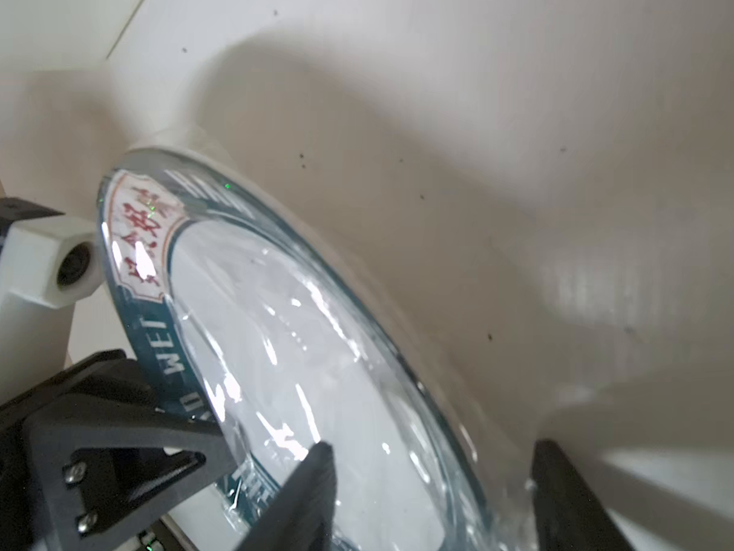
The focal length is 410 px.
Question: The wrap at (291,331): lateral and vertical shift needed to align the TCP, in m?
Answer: Slide 0.042 metres left and 0.008 metres up.

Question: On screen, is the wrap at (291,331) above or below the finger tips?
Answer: The wrap at (291,331) appears above the finger tips in the picture.

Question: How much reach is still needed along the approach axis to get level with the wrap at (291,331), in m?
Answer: 0.037 metres along the approach axis.

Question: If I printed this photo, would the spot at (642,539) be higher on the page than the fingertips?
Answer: No.

